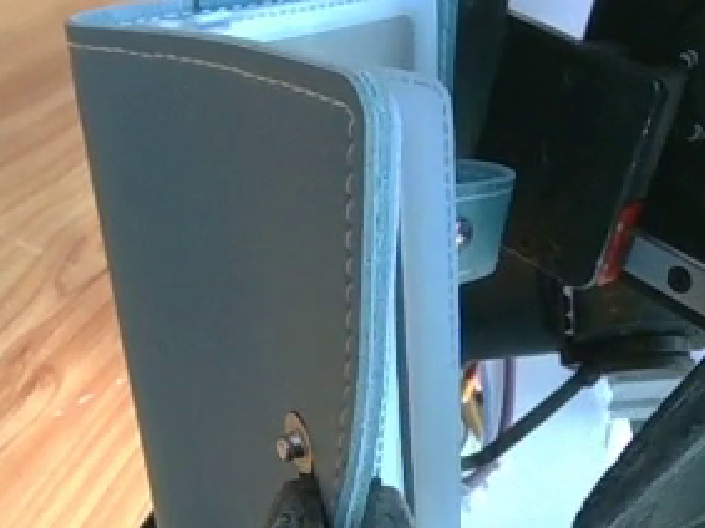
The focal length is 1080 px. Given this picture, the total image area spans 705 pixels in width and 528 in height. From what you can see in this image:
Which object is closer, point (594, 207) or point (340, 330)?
point (340, 330)

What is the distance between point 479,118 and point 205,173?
8.8 cm

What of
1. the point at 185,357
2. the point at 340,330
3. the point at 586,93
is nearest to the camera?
the point at 340,330

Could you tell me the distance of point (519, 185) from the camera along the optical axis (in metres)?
0.215

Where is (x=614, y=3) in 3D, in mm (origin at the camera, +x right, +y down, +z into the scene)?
(52, -51, 220)

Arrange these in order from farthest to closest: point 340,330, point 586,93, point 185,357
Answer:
point 586,93, point 185,357, point 340,330

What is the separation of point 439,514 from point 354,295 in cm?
4.3

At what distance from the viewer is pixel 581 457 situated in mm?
758

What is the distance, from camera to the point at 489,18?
0.198 meters

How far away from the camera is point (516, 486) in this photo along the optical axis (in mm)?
627

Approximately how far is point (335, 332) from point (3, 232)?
180 millimetres

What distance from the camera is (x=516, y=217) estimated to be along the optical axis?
0.217 m

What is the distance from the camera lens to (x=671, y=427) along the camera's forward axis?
152mm

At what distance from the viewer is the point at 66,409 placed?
29.5 cm

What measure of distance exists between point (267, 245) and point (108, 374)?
0.194 m

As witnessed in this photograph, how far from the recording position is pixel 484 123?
0.214 meters

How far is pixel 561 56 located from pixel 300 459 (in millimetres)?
102

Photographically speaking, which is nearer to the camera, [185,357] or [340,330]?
[340,330]

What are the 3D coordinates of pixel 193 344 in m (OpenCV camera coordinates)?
(-0.022, 0.011, 0.149)

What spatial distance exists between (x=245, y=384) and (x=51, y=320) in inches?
6.51

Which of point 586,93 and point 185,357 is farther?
point 586,93

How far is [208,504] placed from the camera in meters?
0.161

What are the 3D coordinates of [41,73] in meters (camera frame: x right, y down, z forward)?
(-0.086, -0.052, 0.306)
